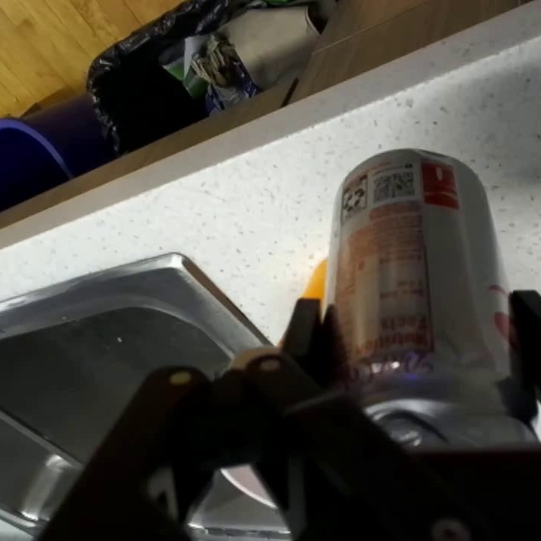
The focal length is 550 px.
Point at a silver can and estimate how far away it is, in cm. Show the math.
Location: (417, 290)
Edges: (337, 324), (506, 285)
Apparent size = sqrt((506 - 337)^2 + (324 - 285)^2) = 173 px
Physical size: about 5.0 cm
Depth = focal length * physical size / apparent size = 550 * 5.0 / 173 = 15.9 cm
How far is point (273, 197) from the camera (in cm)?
29.6
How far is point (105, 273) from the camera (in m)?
0.38
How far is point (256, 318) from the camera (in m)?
0.38
